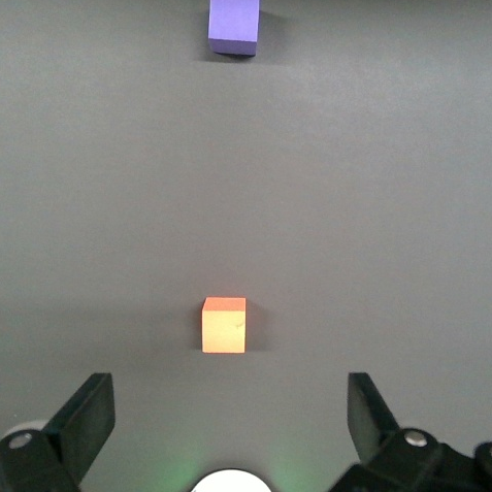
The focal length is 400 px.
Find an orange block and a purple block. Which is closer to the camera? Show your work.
Orange block: at (225, 325), depth ≈ 55.6 cm
Purple block: at (234, 25), depth ≈ 48.9 cm
Depths: 48.9 < 55.6
Answer: purple block
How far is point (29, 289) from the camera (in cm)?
60.8
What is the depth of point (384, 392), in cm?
64.1
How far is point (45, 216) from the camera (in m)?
0.588
